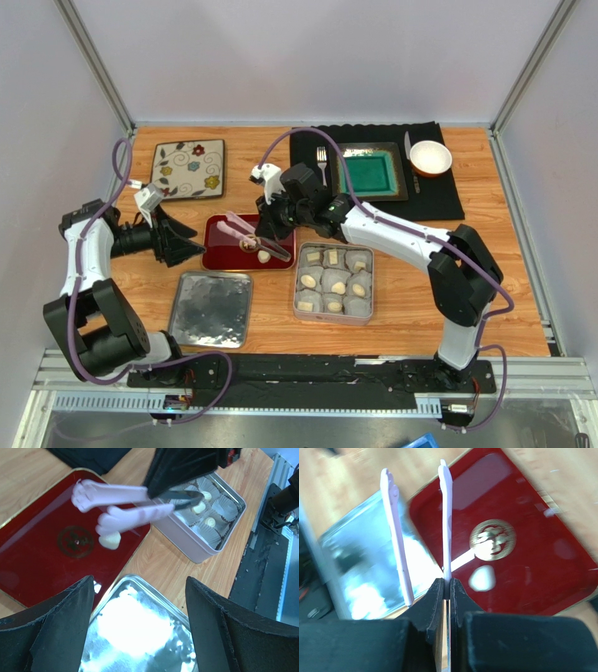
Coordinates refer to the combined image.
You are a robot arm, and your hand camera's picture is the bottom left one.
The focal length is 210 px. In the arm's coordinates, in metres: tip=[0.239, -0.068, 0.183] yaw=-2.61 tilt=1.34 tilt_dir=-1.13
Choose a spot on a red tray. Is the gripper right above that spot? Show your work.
Red tray: pixel (16, 559)
Going straight down, the gripper lands at: (94, 621)
Offset right in the image ≈ -0.113 m
Offset up in the image ≈ 0.071 m
Image right, in the arm's axes = (cos(yaw), sin(yaw)) = (cos(-2.61), sin(-2.61)) = (-0.862, -0.507)
Image up, in the arm's axes = (-sin(yaw), cos(yaw)) = (0.507, -0.862)
Move = offset right × image right + offset up × image up = -0.113 × (-0.862, -0.507) + 0.071 × (0.507, -0.862) = (0.133, -0.004) m
Goal = tip + move = (0.239, -0.068) + (0.133, -0.004) = (0.372, -0.072) m
Length of the move = √(0.133² + (-0.004)²) = 0.133 m
Lined up (within 0.02 m)? 0.133 ≥ 0.02, so no
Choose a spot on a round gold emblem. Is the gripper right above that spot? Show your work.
Round gold emblem: pixel (75, 541)
Going straight down, the gripper lands at: (94, 621)
Offset right in the image ≈ -0.043 m
Offset up in the image ≈ 0.116 m
Image right, in the arm's axes = (cos(yaw), sin(yaw)) = (cos(-2.61), sin(-2.61)) = (-0.862, -0.507)
Image up, in the arm's axes = (-sin(yaw), cos(yaw)) = (0.507, -0.862)
Move = offset right × image right + offset up × image up = -0.043 × (-0.862, -0.507) + 0.116 × (0.507, -0.862) = (0.096, -0.078) m
Goal = tip + move = (0.239, -0.068) + (0.096, -0.078) = (0.335, -0.146) m
Length of the move = √(0.096² + (-0.078)²) = 0.124 m
Lined up (within 0.02 m)? 0.124 ≥ 0.02, so no
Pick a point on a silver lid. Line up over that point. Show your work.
Silver lid: pixel (135, 628)
Going straight down, the gripper lands at: (94, 621)
Offset right in the image ≈ 0.061 m
Offset up in the image ≈ -0.006 m
Image right, in the arm's axes = (cos(yaw), sin(yaw)) = (cos(-2.61), sin(-2.61)) = (-0.862, -0.507)
Image up, in the arm's axes = (-sin(yaw), cos(yaw)) = (0.507, -0.862)
Move = offset right × image right + offset up × image up = 0.061 × (-0.862, -0.507) + (-0.006) × (0.507, -0.862) = (-0.056, -0.026) m
Goal = tip + move = (0.239, -0.068) + (-0.056, -0.026) = (0.183, -0.094) m
Length of the move = √((-0.056)² + (-0.026)²) = 0.062 m
Lined up to begin with (within 0.02 m)? 0.062 ≥ 0.02, so no
